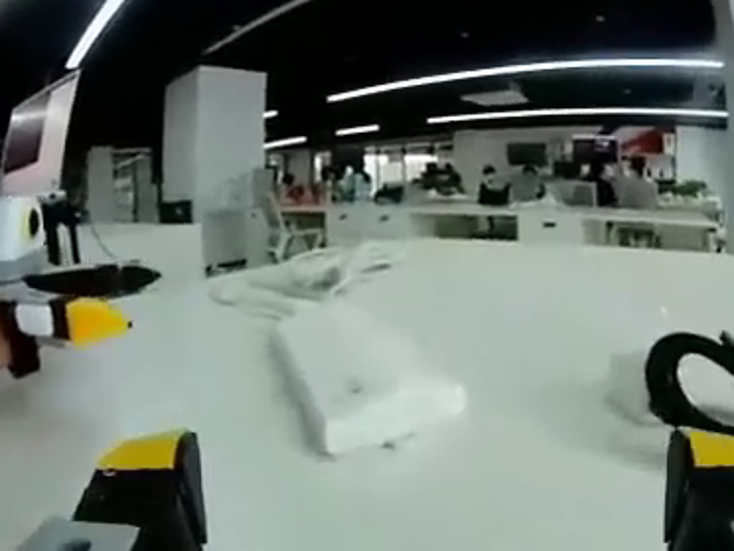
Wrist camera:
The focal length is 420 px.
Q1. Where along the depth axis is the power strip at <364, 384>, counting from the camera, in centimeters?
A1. 26.1 centimeters.

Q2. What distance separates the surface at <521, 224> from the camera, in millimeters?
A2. 2339 millimeters.

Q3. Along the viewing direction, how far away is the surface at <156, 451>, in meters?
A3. 0.094 meters.

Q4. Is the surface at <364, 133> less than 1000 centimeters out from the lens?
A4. Yep.

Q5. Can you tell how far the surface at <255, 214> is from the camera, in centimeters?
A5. 395.2 centimeters.

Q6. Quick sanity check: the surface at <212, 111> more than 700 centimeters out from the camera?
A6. Nope.

